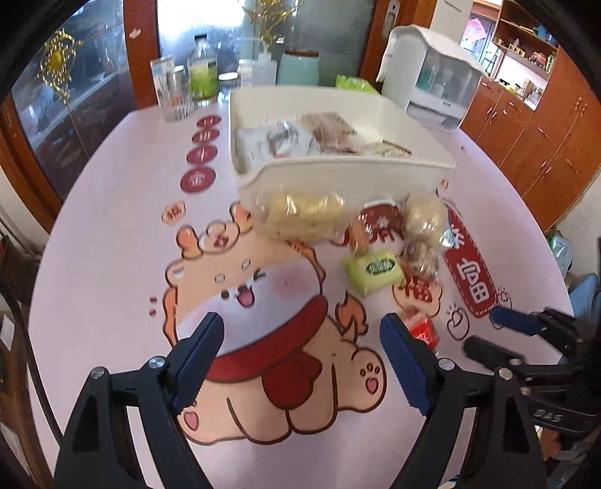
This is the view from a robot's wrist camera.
Identify whichever of point [328, 419] and point [286, 275] lies farther from the camera. Point [286, 275].
I want the one farther from the camera, point [284, 412] or point [412, 211]. Point [412, 211].
Okay, point [427, 81] versus point [439, 222]: which one's closer to the camera? Point [439, 222].
Find the depth of point [394, 79]. ~46.8 cm.
What is the distance between point [439, 222] and point [284, 412], measured point to point? ~26.3 cm.
Can you estimate how far point [394, 79] is from point [412, 211]? ~51.3 cm.
